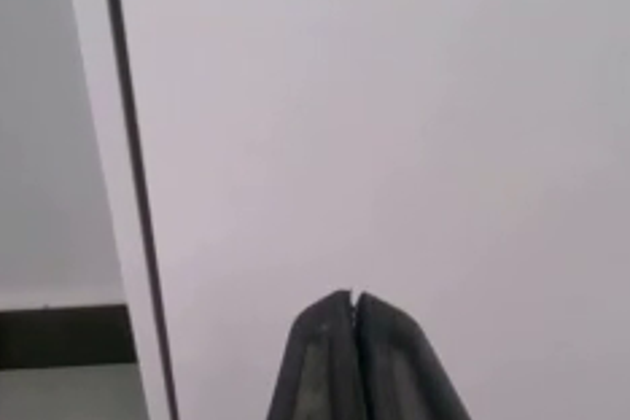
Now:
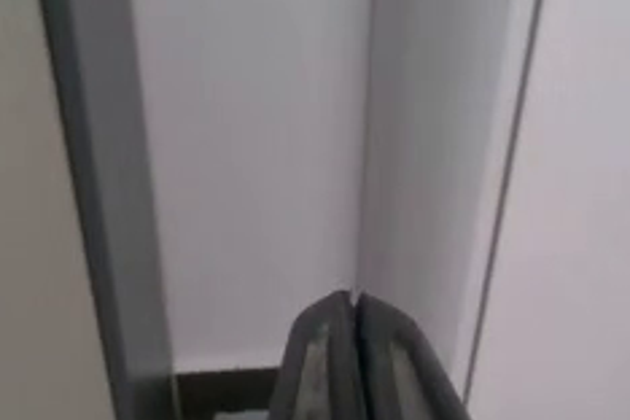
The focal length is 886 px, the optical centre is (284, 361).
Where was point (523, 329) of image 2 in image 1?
[229, 348]
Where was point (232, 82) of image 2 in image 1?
out of view
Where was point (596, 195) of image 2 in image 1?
[280, 200]
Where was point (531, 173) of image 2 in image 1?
[181, 174]
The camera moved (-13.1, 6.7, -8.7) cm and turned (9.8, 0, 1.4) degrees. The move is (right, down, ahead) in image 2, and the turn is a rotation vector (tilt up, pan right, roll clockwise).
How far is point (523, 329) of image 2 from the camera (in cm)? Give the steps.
In image 1: (229, 348)
Lens distortion: small
With the camera's turn undone = (229, 348) rotated by (-9.8, 0, -1.4) degrees = (230, 502)
Disparity in x = 230 − 523 = -293 px
Pixels from centre = 230 − 284 = -54 px
Depth = (focal length × move right − pixels from centre × move ahead) ÷ disparity = (886 × (-13.1) − (-54) × (-8.7)) ÷ (-293) = (-11606.6 − 469.8) ÷ (-293) = -12076.4 ÷ (-293) = 41.2 cm
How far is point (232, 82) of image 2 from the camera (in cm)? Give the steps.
In image 1: out of view, so can't triangulate
Estimated depth ≈ 54.7 cm
